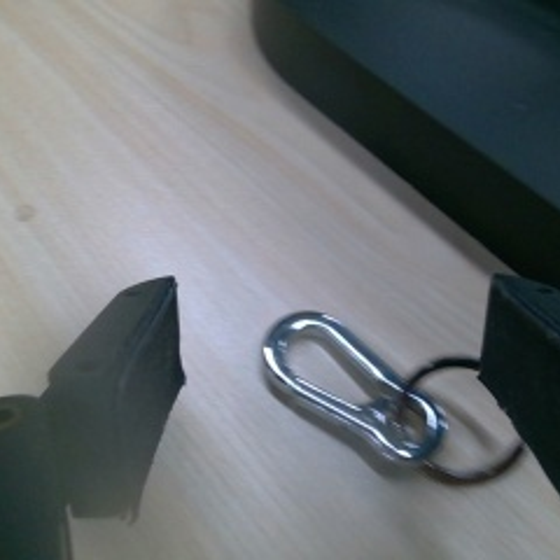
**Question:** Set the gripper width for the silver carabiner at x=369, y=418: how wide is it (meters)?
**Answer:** 0.020 m wide.

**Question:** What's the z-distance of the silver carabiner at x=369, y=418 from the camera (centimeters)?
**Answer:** The silver carabiner at x=369, y=418 sits about 12.4 cm away.

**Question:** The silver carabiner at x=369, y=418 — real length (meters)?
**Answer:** Somewhere around 0.050 m.

